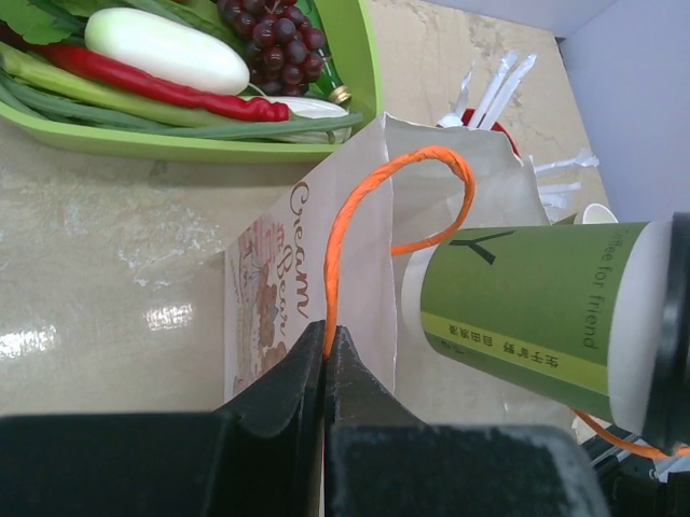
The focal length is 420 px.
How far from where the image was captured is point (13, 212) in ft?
1.108

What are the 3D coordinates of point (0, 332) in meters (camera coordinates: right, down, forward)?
(-0.268, 0.054, 0.317)

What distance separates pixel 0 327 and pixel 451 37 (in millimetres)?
683

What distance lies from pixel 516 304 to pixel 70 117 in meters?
0.358

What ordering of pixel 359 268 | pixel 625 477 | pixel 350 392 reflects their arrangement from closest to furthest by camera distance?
pixel 350 392 → pixel 359 268 → pixel 625 477

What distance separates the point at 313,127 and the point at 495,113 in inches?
6.94

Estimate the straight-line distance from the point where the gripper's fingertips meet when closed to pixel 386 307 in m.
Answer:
0.034

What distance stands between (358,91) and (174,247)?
26.1 centimetres

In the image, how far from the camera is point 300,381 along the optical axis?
0.090 meters

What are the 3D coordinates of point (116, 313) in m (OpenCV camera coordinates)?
(-0.201, 0.045, 0.357)

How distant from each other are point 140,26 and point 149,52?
21 mm

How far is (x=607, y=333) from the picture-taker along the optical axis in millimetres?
134

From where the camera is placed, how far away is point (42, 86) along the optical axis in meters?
0.318

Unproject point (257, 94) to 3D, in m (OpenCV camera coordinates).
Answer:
(-0.094, -0.166, 0.415)

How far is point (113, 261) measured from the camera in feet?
1.197

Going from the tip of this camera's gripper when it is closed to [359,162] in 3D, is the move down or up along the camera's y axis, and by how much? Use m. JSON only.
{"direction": "up", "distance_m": 0.071}

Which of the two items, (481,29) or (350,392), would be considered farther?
(481,29)

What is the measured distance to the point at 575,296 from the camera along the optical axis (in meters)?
0.144

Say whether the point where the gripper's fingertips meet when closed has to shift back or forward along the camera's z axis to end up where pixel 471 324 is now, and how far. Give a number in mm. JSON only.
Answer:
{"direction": "forward", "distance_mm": 33}

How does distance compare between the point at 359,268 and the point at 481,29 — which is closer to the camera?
the point at 359,268

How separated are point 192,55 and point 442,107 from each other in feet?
1.234

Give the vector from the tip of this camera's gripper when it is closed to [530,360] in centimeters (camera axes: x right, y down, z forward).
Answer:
(7.7, 1.3, 1.2)

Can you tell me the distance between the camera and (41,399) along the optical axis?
1.048 feet

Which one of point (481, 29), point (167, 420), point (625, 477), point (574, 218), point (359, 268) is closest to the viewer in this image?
point (167, 420)

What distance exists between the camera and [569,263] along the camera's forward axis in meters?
0.152

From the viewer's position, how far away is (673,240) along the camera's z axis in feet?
0.427

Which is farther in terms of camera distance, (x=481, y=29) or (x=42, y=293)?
(x=481, y=29)
